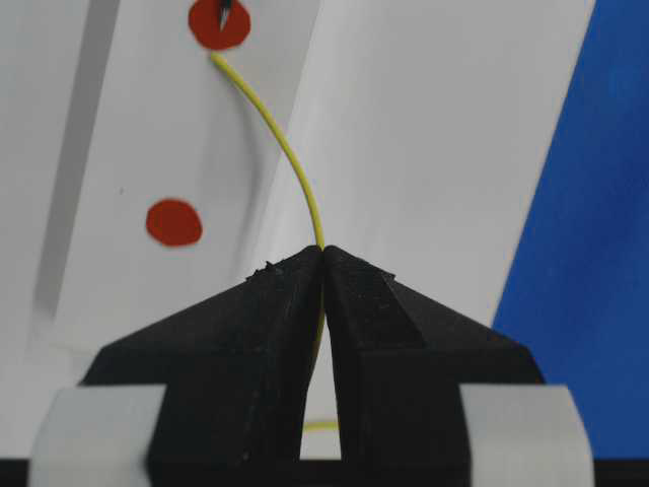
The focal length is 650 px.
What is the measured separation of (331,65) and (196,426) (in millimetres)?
161

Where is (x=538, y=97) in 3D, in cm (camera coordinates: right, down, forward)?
(7.5, -4.7, 21.5)

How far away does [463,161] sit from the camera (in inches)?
8.57

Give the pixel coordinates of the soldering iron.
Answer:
(223,13)

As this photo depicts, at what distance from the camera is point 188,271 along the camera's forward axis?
198 millimetres

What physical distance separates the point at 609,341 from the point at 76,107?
204 millimetres

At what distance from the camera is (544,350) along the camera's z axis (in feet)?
0.787

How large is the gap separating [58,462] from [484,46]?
0.187 metres

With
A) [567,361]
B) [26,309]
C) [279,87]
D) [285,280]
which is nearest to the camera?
[285,280]

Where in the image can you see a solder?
(290, 158)

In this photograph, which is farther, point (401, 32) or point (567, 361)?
point (567, 361)

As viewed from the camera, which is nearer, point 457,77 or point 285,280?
point 285,280

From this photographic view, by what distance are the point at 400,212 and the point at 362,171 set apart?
19mm

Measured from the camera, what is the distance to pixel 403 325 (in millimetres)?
91

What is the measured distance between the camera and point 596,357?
0.241m

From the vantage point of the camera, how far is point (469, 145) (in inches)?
8.52

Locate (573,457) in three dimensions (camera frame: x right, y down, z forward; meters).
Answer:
(0.026, 0.021, 0.063)

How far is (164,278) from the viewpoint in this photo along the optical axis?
0.649 ft

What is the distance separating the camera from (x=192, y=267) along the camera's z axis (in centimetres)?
19.7
